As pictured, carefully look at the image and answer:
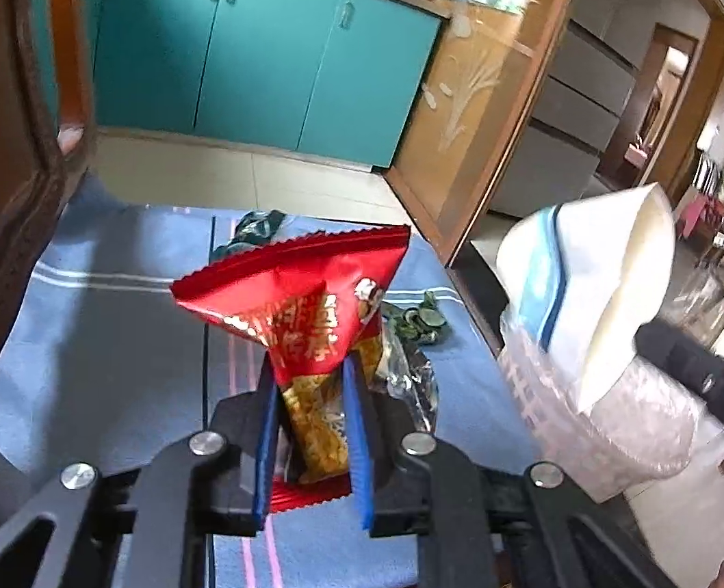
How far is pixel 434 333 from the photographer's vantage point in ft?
1.213

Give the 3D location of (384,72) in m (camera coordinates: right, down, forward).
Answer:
(0.108, -0.853, 1.478)

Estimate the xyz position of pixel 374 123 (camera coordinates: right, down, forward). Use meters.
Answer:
(0.063, -0.690, 1.617)

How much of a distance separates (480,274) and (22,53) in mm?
1410

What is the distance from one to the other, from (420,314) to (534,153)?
1.653 m

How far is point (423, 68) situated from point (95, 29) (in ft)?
4.112

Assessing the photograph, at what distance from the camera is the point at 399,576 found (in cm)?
20.5

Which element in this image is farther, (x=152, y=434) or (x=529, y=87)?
(x=529, y=87)

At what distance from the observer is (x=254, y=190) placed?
4.452 ft

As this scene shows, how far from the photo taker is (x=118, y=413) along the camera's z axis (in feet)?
0.748

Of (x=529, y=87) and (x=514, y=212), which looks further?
(x=514, y=212)

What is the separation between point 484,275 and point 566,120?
2.905 feet

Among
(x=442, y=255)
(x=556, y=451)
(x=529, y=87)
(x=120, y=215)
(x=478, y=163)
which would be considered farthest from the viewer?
(x=442, y=255)

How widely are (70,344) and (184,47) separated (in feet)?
4.470

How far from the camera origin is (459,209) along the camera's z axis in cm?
133.6

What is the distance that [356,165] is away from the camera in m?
1.735

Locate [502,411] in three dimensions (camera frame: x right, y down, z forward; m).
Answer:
(0.122, 0.102, 0.338)

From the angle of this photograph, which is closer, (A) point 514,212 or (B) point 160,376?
(B) point 160,376

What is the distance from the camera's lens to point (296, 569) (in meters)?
0.191

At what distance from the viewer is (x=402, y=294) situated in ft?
1.364

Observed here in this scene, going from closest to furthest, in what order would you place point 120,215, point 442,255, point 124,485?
point 124,485, point 120,215, point 442,255

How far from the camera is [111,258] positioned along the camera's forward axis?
0.326 m

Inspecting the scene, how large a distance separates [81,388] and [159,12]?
55.60 inches
